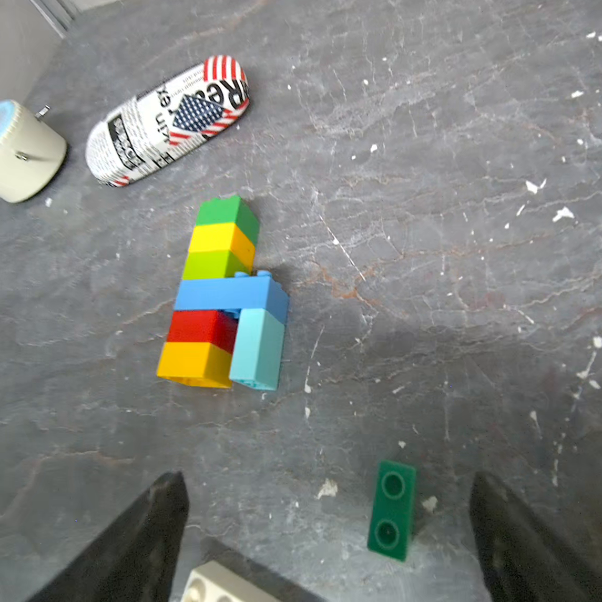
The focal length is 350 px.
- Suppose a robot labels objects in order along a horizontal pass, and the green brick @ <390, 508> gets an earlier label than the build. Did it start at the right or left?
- Right.
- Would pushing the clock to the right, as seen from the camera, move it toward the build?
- Yes.
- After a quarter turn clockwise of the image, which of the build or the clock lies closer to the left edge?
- The build.
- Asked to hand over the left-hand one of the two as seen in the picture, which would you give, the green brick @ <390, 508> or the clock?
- The clock.
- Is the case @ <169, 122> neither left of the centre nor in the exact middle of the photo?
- No.
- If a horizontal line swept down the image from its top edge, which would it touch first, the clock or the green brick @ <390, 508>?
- The clock.
